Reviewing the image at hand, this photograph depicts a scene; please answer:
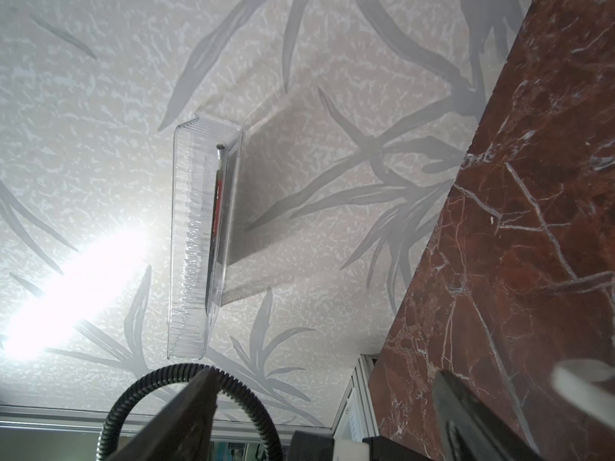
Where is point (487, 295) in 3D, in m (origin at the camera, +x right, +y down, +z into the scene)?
(0.205, 0.069, 0.284)

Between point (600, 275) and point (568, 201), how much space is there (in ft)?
0.209

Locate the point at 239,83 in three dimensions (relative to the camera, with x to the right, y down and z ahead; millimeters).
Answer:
(-98, -200, 385)

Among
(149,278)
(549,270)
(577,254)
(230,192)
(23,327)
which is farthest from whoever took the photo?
(23,327)

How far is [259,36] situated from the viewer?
0.361 meters

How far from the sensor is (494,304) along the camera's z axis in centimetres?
27.2

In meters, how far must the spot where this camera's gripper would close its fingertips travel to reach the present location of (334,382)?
0.657

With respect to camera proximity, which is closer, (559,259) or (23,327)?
(559,259)

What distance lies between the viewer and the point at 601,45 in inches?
8.27

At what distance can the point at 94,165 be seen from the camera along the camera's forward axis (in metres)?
0.429

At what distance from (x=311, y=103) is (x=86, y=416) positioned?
2.907 ft

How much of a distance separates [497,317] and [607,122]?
0.611 ft

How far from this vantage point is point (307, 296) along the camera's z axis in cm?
54.8

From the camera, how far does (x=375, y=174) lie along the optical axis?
0.440 metres

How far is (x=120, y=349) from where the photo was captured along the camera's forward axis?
0.598 meters

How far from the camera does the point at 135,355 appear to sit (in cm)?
60.6

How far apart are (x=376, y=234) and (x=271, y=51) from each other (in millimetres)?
325

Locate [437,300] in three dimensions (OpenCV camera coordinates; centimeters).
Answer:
(19.0, 9.6, 36.9)

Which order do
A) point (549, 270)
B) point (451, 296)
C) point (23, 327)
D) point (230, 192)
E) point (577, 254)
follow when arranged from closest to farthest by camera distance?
point (577, 254), point (549, 270), point (451, 296), point (230, 192), point (23, 327)

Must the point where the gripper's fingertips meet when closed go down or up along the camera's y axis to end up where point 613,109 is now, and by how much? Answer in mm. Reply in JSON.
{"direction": "up", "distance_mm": 141}

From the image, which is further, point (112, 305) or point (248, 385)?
point (248, 385)

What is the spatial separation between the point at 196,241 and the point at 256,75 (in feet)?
0.775

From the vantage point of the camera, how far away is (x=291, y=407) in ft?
2.313

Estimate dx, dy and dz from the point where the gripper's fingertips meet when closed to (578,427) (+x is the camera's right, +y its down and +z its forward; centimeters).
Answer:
(19.9, 8.7, 8.9)

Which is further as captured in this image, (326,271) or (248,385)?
(248,385)

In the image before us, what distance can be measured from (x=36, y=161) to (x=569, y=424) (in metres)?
0.704

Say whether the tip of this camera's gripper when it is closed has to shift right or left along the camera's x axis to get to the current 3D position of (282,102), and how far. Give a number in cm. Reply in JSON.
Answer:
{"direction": "left", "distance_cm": 4.1}
